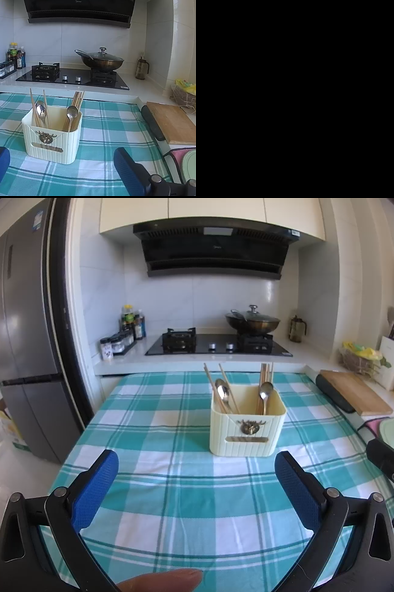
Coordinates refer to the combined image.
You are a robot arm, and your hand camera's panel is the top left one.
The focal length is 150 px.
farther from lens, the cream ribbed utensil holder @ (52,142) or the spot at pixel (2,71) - The spot at pixel (2,71)
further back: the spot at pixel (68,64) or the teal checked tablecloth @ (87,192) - The spot at pixel (68,64)
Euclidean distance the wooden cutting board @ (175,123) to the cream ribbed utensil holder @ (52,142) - 50 cm
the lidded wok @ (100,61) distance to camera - 93 cm
